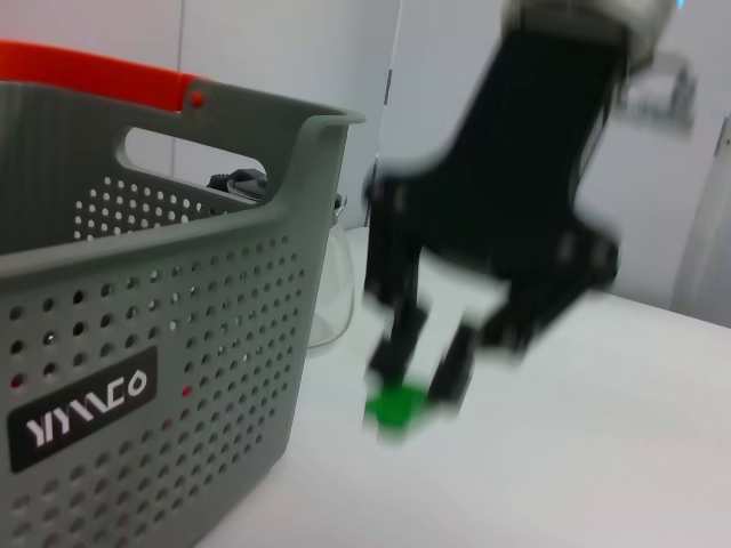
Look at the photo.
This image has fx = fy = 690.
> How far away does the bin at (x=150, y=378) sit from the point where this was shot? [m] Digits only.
0.246
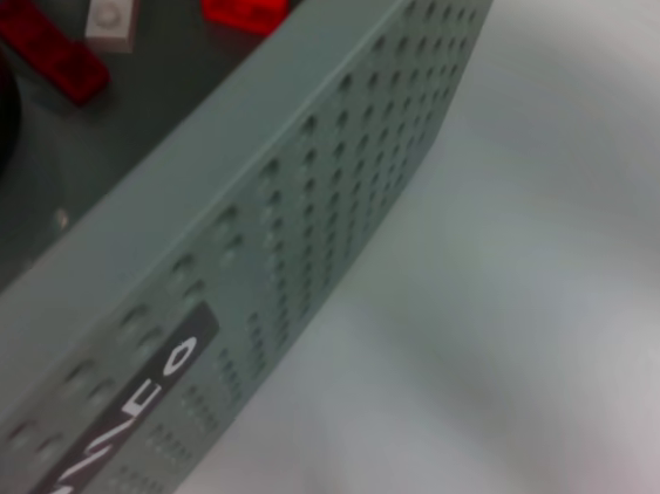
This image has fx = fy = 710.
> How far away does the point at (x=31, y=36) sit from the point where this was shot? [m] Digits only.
0.266
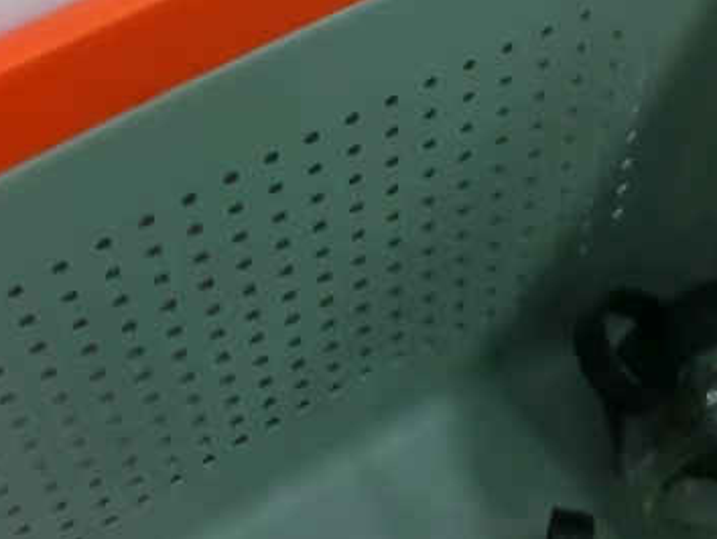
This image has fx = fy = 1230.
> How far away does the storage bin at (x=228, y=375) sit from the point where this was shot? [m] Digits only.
0.305
